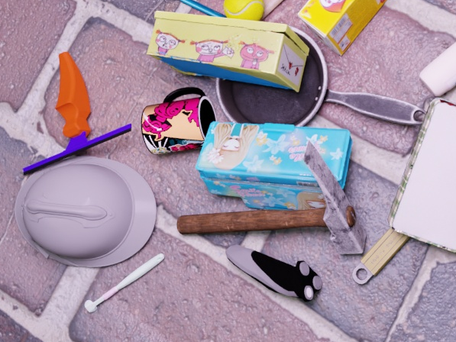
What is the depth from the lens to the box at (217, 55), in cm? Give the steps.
Opposite edges: (150, 36), (306, 61)
Actual size parallel to the image plane: about 24.4 cm
Apparent size = sqrt((306 - 150)^2 + (61 - 36)^2) = 158 px
Focal length: about 700 px
Distance from the camera = focal length * actual size / apparent size = 700 * 24.4 / 158 = 108.1 cm
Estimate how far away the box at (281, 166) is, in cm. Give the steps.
Opposite edges: (196, 162), (347, 174)
Actual size parallel to the image plane: about 23.7 cm
Apparent size = sqrt((347 - 196)^2 + (174 - 162)^2) = 151 px
Distance from the camera = focal length * actual size / apparent size = 700 * 23.7 / 151 = 109.9 cm
